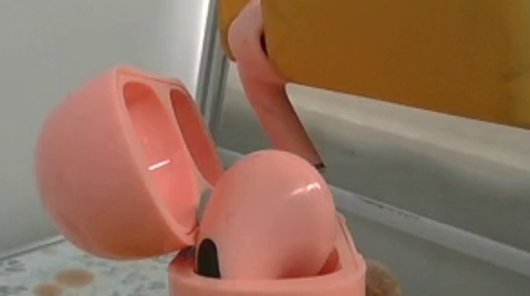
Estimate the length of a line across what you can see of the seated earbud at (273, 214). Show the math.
Physical size ≈ 1.4 cm
Edges: (203, 214), (335, 214)
Size in the image = 335 − 203 = 132 px
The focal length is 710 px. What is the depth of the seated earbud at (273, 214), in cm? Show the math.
Depth = focal length × physical size / size in the image = 710 × 1.4 / 132 = 7.5 cm
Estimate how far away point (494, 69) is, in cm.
9.5
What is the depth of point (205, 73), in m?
1.030
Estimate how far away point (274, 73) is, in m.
0.111
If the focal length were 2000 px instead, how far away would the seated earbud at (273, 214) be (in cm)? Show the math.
Depth = focal length × physical size / size in the image = 2000 × 1.4 / 132 = 21.2 cm
